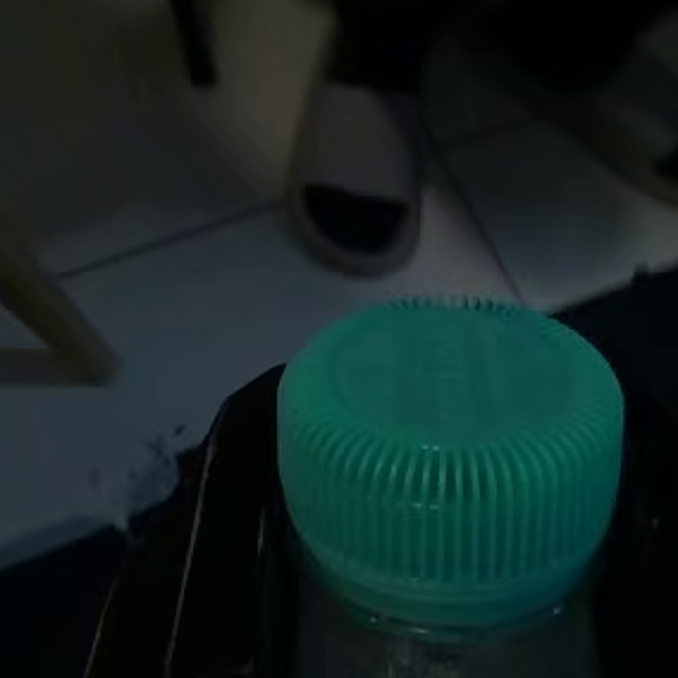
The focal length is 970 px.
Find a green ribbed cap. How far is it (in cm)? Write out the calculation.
Position in the image: (452, 430)
Opposite edges: (280, 463), (619, 463)
Span in pixels = 619 - 280 = 339 px
Real span: about 2.5 cm
Distance from the camera = focal length * real span / span in pixels = 970 * 2.5 / 339 = 7.2 cm
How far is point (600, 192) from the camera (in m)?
0.76
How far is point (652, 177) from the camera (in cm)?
74.3
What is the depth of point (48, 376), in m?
0.64
